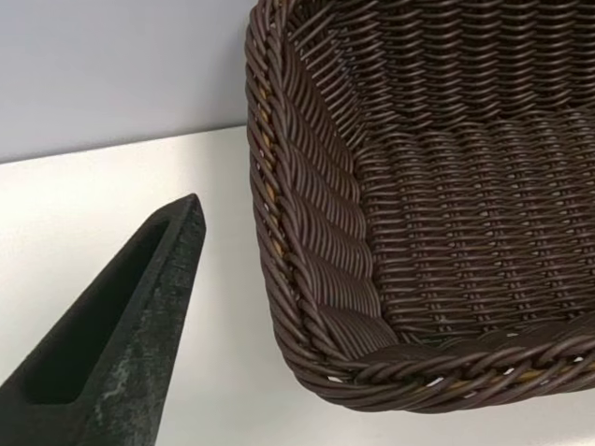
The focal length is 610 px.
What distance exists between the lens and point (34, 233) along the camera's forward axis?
37.6 centimetres

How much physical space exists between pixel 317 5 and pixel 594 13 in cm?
14.0

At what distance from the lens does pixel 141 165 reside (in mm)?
384

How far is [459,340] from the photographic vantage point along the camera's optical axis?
28.5 centimetres

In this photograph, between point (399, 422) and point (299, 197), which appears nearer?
point (299, 197)

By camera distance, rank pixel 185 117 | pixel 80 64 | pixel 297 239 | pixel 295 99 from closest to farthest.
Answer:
pixel 297 239, pixel 295 99, pixel 80 64, pixel 185 117

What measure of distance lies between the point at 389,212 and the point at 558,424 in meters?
0.134

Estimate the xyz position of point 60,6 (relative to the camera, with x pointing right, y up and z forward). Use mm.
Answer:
(-110, 102, 301)

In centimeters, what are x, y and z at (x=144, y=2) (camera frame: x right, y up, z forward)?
(-7.2, 10.5, 30.1)

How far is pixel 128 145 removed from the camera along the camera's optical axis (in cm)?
39.3

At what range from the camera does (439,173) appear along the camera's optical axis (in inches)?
12.89

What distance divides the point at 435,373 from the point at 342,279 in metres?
0.080

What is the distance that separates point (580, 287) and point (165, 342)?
247 millimetres

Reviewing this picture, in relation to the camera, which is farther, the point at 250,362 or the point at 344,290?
the point at 250,362

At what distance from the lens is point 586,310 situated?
279mm

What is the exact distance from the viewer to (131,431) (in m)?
0.085

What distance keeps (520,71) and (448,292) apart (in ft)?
0.417

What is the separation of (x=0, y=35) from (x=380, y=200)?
205 mm

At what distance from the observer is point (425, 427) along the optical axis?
281mm

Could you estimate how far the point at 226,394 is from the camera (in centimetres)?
30.9

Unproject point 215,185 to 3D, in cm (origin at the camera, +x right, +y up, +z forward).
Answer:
(-4.7, 2.2, 36.7)

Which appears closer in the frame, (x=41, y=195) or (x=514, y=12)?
(x=514, y=12)

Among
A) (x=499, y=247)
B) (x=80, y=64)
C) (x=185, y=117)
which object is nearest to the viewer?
(x=499, y=247)
